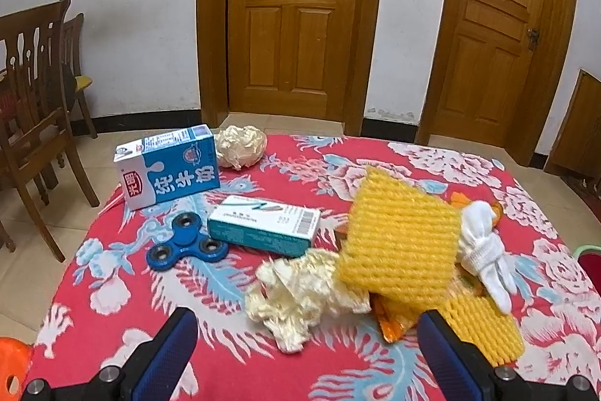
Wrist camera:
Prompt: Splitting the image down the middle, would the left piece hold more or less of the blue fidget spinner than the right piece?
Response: more

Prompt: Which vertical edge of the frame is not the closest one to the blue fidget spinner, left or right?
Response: right

